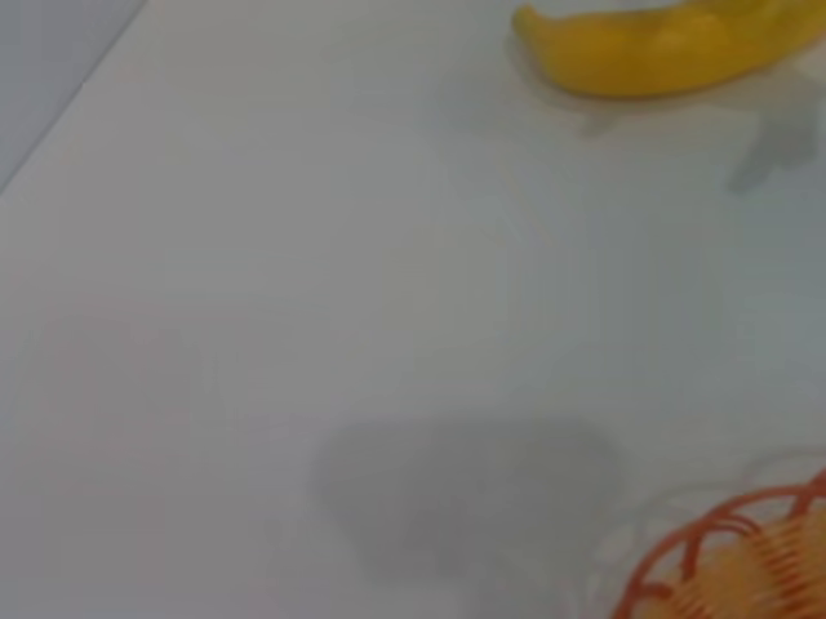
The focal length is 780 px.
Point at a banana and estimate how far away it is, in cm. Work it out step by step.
Pixel: (687, 45)
Edges: (530, 53), (807, 44)
Span in pixels = sqrt((807 - 530)^2 + (53 - 44)^2) = 277 px
Physical span ≈ 12.8 cm
Depth = focal length * physical span / span in pixels = 780 * 12.8 / 277 = 36.0 cm
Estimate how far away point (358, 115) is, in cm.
41.0
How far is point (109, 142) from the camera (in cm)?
43.2
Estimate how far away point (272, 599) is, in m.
0.272
